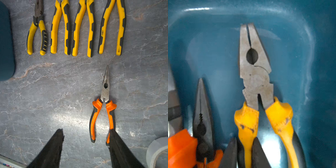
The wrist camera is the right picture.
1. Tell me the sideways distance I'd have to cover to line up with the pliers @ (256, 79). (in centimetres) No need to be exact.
Just about 1 cm right.
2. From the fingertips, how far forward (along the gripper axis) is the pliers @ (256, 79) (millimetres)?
10 mm or so.
